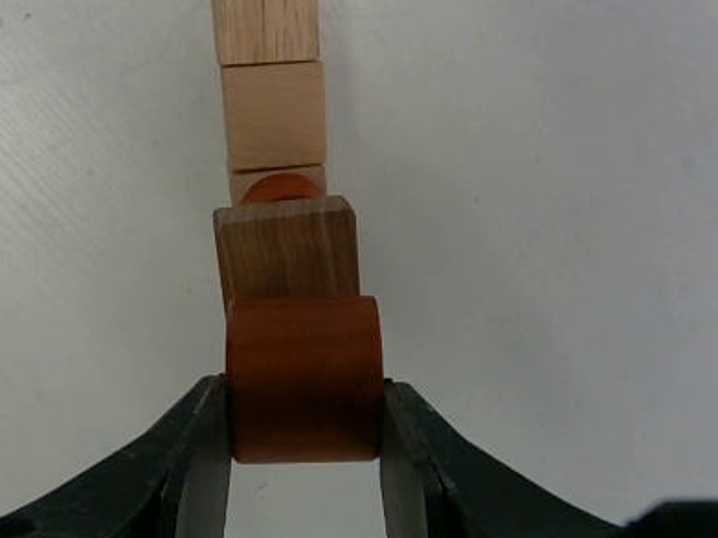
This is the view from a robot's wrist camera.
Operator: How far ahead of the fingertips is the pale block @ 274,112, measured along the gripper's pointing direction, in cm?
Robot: About 9.7 cm
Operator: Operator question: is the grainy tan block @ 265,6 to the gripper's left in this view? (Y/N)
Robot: Y
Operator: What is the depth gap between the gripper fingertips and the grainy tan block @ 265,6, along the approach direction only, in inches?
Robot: About 4.3 in
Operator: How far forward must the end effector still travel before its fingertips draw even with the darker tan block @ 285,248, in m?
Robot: About 0.021 m
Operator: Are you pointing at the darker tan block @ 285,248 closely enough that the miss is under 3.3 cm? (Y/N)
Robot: Y
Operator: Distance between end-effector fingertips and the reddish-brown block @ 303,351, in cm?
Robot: About 1.6 cm
